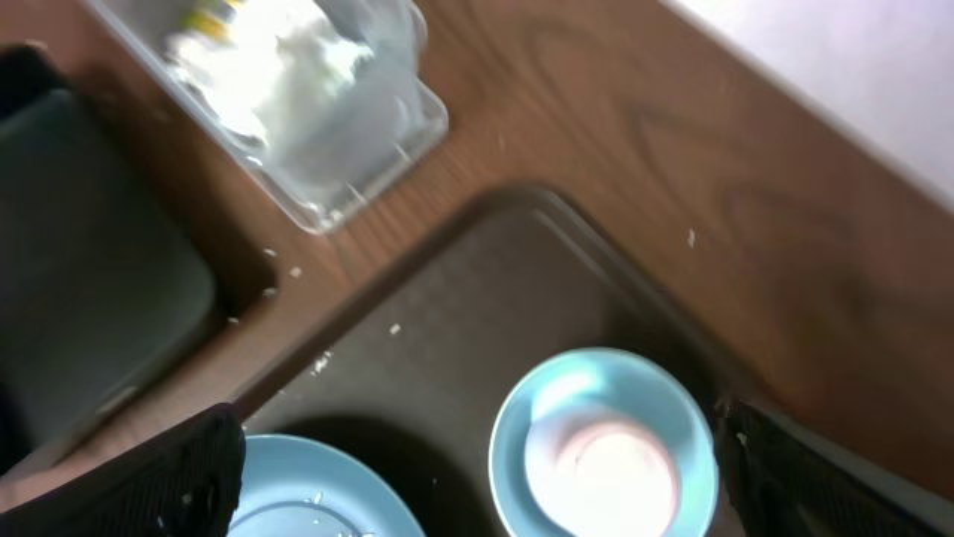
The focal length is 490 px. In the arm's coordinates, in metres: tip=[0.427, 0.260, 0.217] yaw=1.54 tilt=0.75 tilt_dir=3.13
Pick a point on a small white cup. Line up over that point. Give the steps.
Small white cup: at (601, 467)
Spot straight below the gripper: (480, 432)
Error right in the picture ~ 0.055 m
Error up in the picture ~ -0.013 m
Picture right, in the arm's axes = (cos(yaw), sin(yaw)) = (cos(1.54), sin(1.54)) = (0.031, 1.000)
Picture up, in the arm's axes = (-sin(yaw), cos(yaw)) = (-1.000, 0.031)
Move = error right * picture right + error up * picture up = 0.055 * (0.031, 1.000) + (-0.013) * (-1.000, 0.031) = (0.015, 0.055) m
Goal = tip + move = (0.427, 0.260) + (0.015, 0.055) = (0.442, 0.315) m
Length of the move = sqrt(0.015**2 + 0.055**2) = 0.057 m
Lined up before the move (within 0.02 m)? 0.057 >= 0.02, so no
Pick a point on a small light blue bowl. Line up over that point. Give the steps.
Small light blue bowl: at (607, 378)
Spot straight below the gripper: (480, 432)
Error right in the picture ~ 0.072 m
Error up in the picture ~ 0.030 m
Picture right, in the arm's axes = (cos(yaw), sin(yaw)) = (cos(1.54), sin(1.54)) = (0.031, 1.000)
Picture up, in the arm's axes = (-sin(yaw), cos(yaw)) = (-1.000, 0.031)
Move = error right * picture right + error up * picture up = 0.072 * (0.031, 1.000) + 0.030 * (-1.000, 0.031) = (-0.028, 0.073) m
Goal = tip + move = (0.427, 0.260) + (-0.028, 0.073) = (0.399, 0.333) m
Length of the move = sqrt((-0.028)**2 + 0.073**2) = 0.078 m
Lined up before the move (within 0.02 m)? 0.078 >= 0.02, so no
